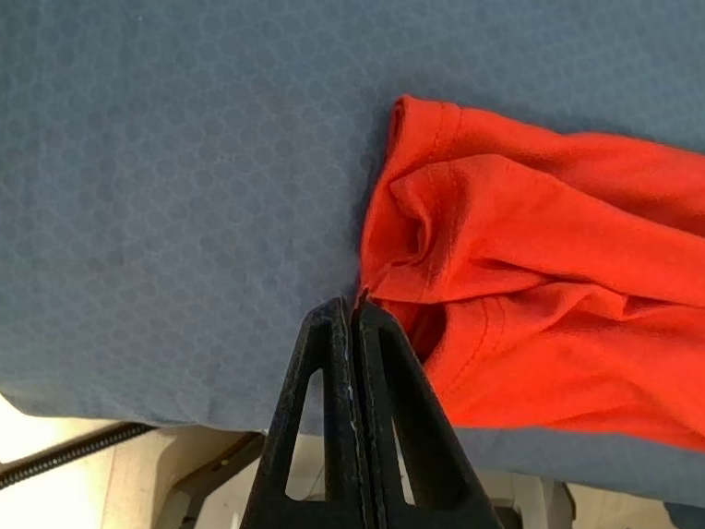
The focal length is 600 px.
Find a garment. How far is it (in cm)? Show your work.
Location: (627, 304)
Opposite edges: (610, 434), (667, 147)
Size in pixels = √((667 - 610)² + (434 - 147)²) = 293 px
True size ≈ 12.8 cm
Distance = focal length × true size / size in pixels = 600 × 12.8 / 293 = 26.2 cm
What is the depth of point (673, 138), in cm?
25.8
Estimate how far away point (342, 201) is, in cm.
22.3
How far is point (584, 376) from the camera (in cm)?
25.5
